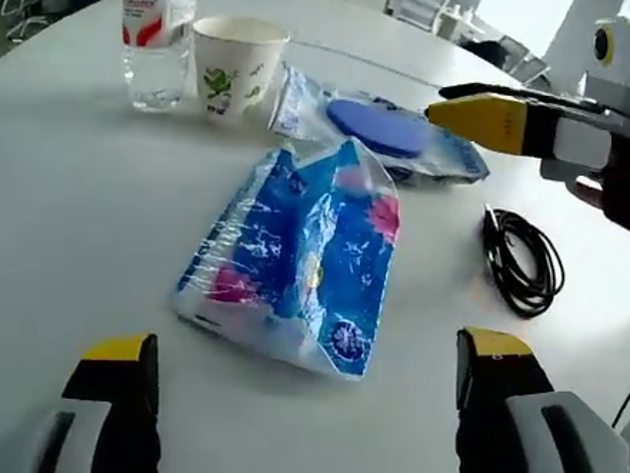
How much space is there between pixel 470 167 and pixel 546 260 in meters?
0.129

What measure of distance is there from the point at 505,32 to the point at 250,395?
4.066 metres

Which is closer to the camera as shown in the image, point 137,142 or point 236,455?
point 236,455

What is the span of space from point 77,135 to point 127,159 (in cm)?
6.4

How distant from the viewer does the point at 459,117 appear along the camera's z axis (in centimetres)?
11.8

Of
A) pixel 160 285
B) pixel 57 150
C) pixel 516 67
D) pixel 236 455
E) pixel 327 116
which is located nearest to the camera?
pixel 236 455

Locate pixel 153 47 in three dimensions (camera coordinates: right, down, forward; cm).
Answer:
(-11.9, -13.8, 16.9)

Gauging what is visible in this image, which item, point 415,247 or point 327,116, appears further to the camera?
point 327,116

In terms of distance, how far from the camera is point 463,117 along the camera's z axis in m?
0.117

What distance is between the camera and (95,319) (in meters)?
0.122

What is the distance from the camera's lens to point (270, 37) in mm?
206

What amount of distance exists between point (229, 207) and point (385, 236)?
0.099 m

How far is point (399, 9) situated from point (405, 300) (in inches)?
127.95

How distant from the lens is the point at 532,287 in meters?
0.212

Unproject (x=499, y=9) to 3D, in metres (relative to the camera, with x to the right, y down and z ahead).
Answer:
(2.371, -2.700, 2.416)

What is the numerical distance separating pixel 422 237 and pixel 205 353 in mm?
171

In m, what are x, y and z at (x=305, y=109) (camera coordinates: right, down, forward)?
(-0.008, -0.113, 0.255)

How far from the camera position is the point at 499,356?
0.085 meters

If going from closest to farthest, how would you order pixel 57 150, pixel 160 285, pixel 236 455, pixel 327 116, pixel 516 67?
pixel 236 455
pixel 160 285
pixel 57 150
pixel 327 116
pixel 516 67

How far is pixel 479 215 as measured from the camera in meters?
0.264

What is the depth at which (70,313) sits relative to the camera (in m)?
0.118

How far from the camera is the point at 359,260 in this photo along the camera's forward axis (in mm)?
179
